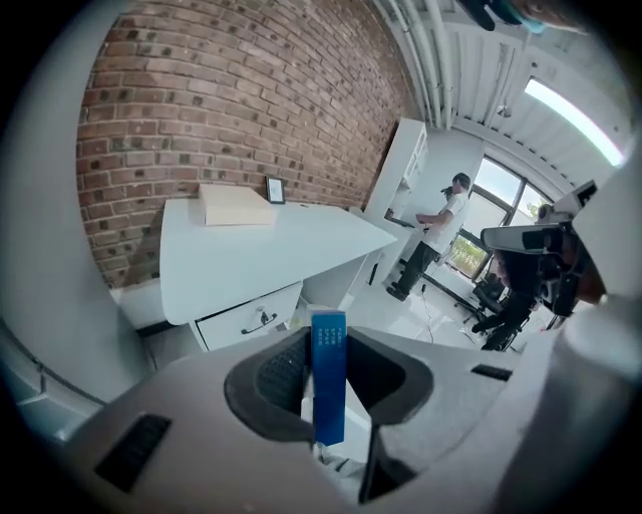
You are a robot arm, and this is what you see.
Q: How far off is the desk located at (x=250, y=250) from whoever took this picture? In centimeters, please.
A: 34.7 cm
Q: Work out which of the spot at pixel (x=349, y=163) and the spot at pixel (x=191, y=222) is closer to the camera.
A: the spot at pixel (x=191, y=222)
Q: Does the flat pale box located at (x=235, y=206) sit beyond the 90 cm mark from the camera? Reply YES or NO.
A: NO
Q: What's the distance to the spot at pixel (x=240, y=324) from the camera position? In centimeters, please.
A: 33.4 cm
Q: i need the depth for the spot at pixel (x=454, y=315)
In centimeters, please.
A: 188.6 cm
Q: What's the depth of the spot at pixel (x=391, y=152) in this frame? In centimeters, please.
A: 137.4 cm
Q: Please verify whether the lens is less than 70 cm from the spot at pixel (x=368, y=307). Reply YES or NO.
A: NO
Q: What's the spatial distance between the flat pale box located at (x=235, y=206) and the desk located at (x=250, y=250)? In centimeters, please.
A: 17.2 cm
